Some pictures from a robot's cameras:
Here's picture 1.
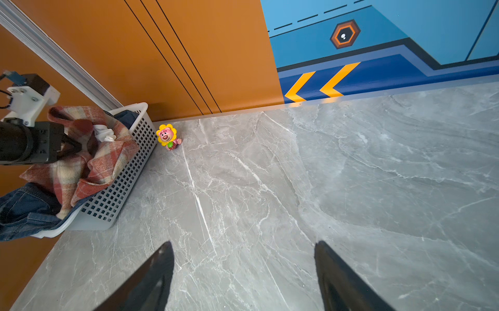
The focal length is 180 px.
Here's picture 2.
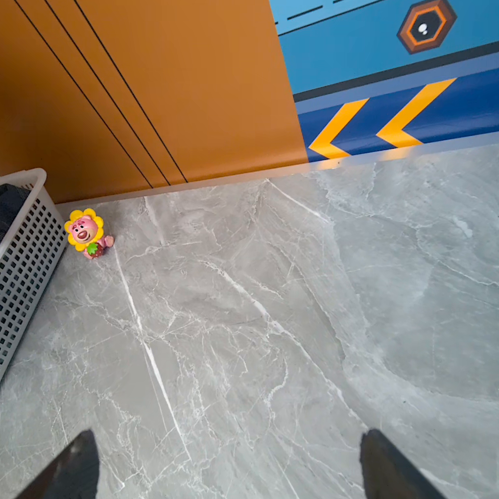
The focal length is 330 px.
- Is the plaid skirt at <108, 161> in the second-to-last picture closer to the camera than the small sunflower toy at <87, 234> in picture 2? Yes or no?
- yes
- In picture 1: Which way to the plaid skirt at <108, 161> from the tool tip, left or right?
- left
